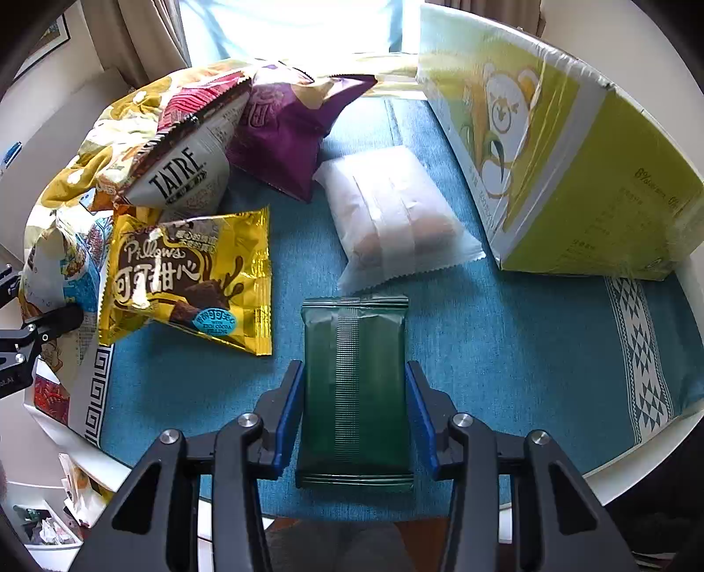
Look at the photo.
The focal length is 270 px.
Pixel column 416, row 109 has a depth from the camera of 228 millimeters.
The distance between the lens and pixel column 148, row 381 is 127 millimeters.
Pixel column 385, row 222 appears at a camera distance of 124 millimeters.
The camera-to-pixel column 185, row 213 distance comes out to 133 millimeters.
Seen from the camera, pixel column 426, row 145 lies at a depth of 197 millimeters.
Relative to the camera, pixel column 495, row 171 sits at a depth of 117 millimeters.
